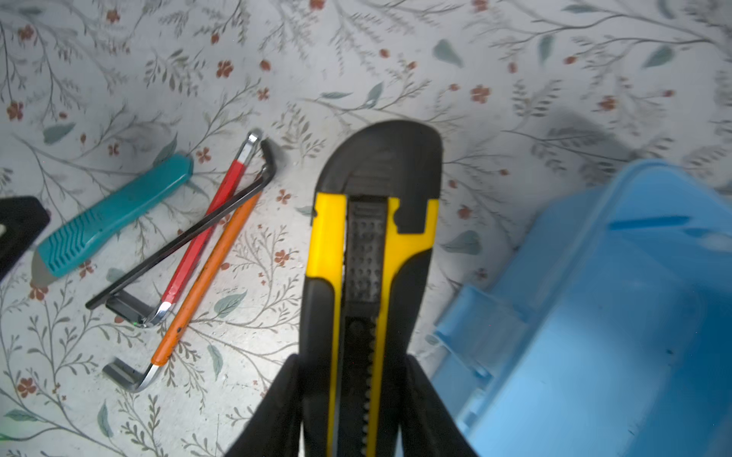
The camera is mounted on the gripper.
Find the distance between the open light-blue case at pixel (614, 296) and the camera. Answer in centimeters.
Looks like 20.4 cm.
Does the point at (207, 22) sit beyond the 40 cm mark from the camera?
No
I'd like the distance from the camera to the point at (321, 86). Answer in centimeters.
I'd estimate 23.5 cm.
So how far away from us is the point at (318, 326) in this picture in centimeters?
It's about 6.9 cm away.
how far away is the point at (419, 337) from the camera in this shot
Answer in centimeters.
About 21.0 cm from the camera.
Estimate the distance from the camera to the point at (247, 76). Answer in centimeters.
Roughly 24.0 cm.
How far into the scene is the point at (87, 359), counting from the camera in centimeters?
It's 22.2 cm away.
What depth would a depth sensor at the camera report for the point at (577, 64) in centimeters?
Close to 22.5 cm.
